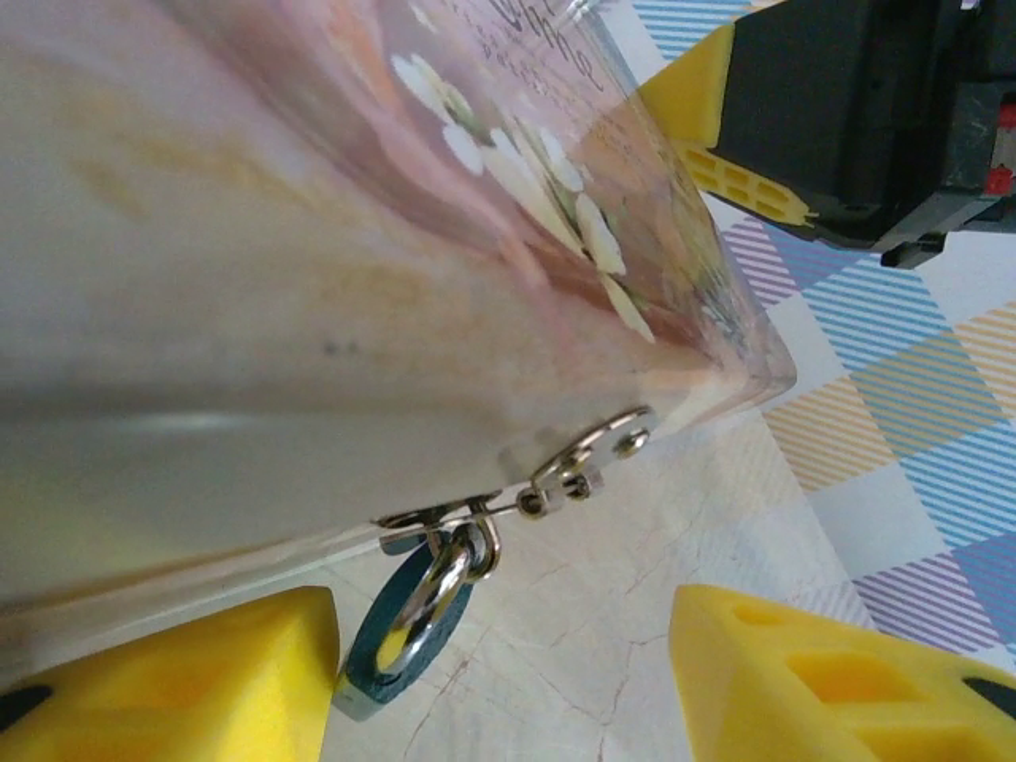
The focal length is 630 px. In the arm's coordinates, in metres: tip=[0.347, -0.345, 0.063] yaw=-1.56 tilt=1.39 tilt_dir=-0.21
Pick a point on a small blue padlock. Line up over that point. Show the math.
Small blue padlock: at (389, 643)
Spot straight below the gripper: (319, 693)
Offset right in the picture ≈ -0.012 m, after correcting for the viewing angle (in raw pixels, the point is right of the landing spot)
Offset up in the picture ≈ -0.004 m
Picture right, in the arm's axes = (cos(yaw), sin(yaw)) = (cos(-1.56), sin(-1.56)) = (0.011, -1.000)
Picture up, in the arm's axes = (-sin(yaw), cos(yaw)) = (1.000, 0.011)
Move = offset right × picture right + offset up × picture up = -0.012 × (0.011, -1.000) + (-0.004) × (1.000, 0.011) = (-0.004, 0.012) m
Target = tip + move = (0.347, -0.345) + (-0.004, 0.012) = (0.343, -0.333) m
Length of the move = √((-0.004)² + 0.012²) = 0.013 m
Lined up before the move (within 0.02 m)? 0.013 < 0.02, so yes
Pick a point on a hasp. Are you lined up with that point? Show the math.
Hasp: at (548, 477)
Spot straight below the gripper: (319, 693)
Offset right in the picture ≈ -0.015 m, after correcting for the viewing angle (in raw pixels, the point is right of the landing spot)
Offset up in the picture ≈ 0.007 m
Picture right, in the arm's axes = (cos(yaw), sin(yaw)) = (cos(-1.56), sin(-1.56)) = (0.011, -1.000)
Picture up, in the arm's axes = (-sin(yaw), cos(yaw)) = (1.000, 0.011)
Move = offset right × picture right + offset up × picture up = -0.015 × (0.011, -1.000) + 0.007 × (1.000, 0.011) = (0.007, 0.015) m
Target = tip + move = (0.347, -0.345) + (0.007, 0.015) = (0.354, -0.330) m
Length of the move = √(0.007² + 0.015²) = 0.017 m
Lined up (within 0.02 m)? 0.017 < 0.02, so yes
